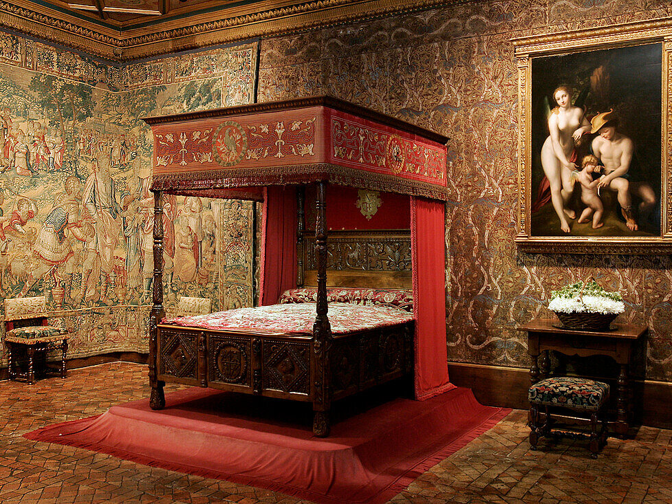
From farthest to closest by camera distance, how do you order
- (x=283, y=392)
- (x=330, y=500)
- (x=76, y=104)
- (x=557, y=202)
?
(x=76, y=104)
(x=557, y=202)
(x=283, y=392)
(x=330, y=500)

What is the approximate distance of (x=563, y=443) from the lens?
565cm

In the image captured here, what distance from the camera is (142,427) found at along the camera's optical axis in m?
5.59

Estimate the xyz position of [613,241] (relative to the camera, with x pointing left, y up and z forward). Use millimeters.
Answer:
(-2610, 97, 6277)

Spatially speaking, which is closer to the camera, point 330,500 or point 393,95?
point 330,500

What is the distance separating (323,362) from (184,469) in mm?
1296

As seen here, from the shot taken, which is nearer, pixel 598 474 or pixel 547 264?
pixel 598 474

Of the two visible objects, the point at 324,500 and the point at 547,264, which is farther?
the point at 547,264

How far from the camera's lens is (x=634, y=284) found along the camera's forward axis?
626 cm

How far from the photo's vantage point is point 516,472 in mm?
4900

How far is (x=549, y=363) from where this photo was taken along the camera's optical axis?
645 cm

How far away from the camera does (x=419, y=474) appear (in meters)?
4.88

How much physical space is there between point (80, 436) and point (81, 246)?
3.72m

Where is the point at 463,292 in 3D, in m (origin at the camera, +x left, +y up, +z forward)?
(-1.36, -0.43, 7.11)

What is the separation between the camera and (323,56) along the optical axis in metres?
7.91

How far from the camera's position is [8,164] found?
26.5ft

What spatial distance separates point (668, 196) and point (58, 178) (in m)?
7.07

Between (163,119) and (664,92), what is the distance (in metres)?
4.51

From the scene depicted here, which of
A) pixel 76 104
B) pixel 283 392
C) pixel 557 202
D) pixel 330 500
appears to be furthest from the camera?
pixel 76 104

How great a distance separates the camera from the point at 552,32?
660 centimetres

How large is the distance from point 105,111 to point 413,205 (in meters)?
5.01

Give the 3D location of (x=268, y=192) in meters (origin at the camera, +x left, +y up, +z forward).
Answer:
(0.78, 0.69, 7.71)

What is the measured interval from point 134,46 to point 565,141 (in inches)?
235
